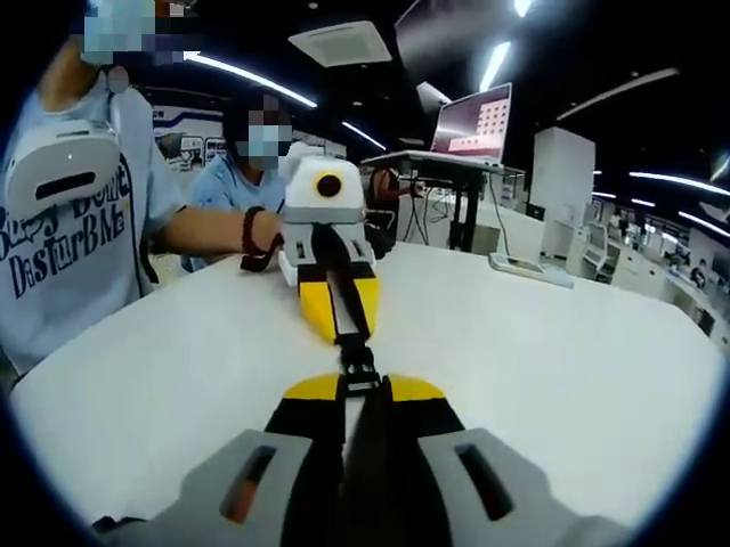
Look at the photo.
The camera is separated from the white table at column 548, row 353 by 0.15 m.
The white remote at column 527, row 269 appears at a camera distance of 0.32 m.
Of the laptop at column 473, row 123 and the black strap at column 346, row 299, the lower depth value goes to the black strap.
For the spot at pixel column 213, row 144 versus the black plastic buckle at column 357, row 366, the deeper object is the spot at pixel column 213, row 144.
